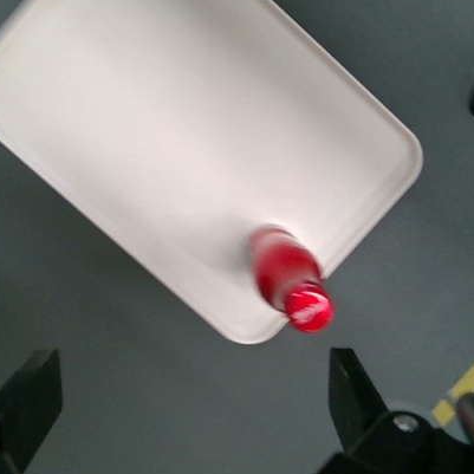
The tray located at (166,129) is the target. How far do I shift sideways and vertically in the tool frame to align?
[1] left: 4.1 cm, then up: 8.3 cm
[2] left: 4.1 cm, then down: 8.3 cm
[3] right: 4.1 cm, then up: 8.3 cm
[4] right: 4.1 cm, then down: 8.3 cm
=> 1
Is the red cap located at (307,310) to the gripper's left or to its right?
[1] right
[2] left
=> 1
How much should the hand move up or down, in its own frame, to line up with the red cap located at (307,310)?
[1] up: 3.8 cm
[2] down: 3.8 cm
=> 2
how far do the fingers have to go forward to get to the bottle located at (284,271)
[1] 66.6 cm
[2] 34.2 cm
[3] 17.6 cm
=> 3
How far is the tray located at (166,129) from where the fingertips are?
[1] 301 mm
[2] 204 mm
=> 1
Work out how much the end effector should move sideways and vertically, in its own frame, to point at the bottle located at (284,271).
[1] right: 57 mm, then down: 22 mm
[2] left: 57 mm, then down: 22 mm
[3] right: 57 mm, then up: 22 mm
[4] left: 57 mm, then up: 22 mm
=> 1
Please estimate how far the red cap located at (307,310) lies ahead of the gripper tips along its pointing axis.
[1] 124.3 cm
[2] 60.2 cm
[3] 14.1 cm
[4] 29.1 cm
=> 3
